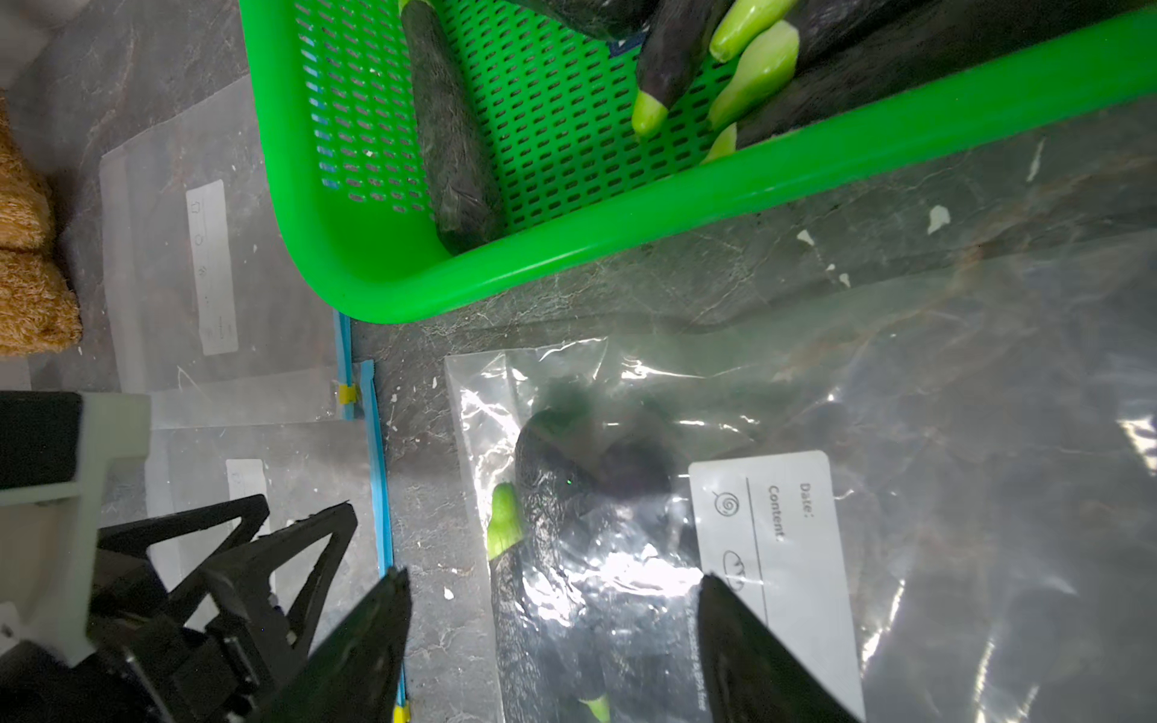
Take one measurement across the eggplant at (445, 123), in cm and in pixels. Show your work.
Real span ≈ 3.3 cm
Edges: (417, 129), (476, 117)
Span in pixels = √((476 - 417)² + (129 - 117)²) = 60 px
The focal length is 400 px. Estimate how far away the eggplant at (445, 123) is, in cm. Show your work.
Distance = focal length × real span / span in pixels = 400 × 3.3 / 60 = 22.0 cm
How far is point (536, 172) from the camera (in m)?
0.23
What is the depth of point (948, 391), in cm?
16.9
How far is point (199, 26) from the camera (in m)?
0.35
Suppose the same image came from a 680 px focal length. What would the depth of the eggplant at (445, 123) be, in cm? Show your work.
Distance = focal length × real span / span in pixels = 680 × 3.3 / 60 = 37.4 cm
